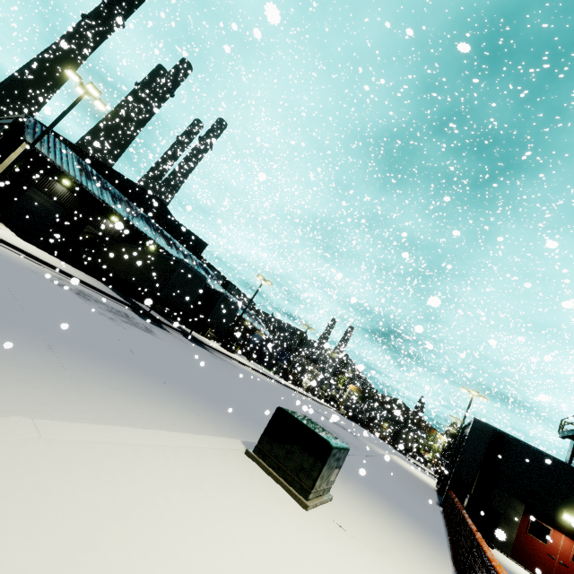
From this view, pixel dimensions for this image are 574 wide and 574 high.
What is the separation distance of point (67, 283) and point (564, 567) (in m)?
26.1

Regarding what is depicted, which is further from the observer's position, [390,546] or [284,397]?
[284,397]

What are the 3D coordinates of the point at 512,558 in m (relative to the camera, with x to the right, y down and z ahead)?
(10.37, 12.47, 13.20)

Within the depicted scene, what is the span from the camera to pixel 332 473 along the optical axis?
5.56 metres

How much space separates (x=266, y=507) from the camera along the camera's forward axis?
4.04 metres

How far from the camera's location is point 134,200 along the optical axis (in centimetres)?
3041

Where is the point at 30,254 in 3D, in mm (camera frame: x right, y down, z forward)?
(-12895, -1649, 14453)

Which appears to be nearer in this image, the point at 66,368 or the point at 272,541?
the point at 272,541

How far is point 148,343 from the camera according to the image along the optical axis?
11812 mm

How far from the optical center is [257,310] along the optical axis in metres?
65.9

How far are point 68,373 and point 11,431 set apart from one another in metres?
2.84

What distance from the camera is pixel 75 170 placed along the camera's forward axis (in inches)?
881

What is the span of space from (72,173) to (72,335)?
20148 mm

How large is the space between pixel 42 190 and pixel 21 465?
1207 inches

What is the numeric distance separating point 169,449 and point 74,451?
1.39 metres

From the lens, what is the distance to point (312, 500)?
5.01m

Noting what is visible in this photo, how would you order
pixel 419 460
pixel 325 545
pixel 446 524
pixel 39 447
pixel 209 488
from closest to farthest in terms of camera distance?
pixel 39 447 < pixel 209 488 < pixel 325 545 < pixel 446 524 < pixel 419 460

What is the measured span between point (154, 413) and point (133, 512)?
3.35 m

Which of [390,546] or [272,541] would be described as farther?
[390,546]

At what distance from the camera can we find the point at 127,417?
4.79 meters

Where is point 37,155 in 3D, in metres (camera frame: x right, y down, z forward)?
(-20.51, -10.79, 23.56)

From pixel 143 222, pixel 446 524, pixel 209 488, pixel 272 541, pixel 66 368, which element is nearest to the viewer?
pixel 272 541

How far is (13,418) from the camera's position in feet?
8.97
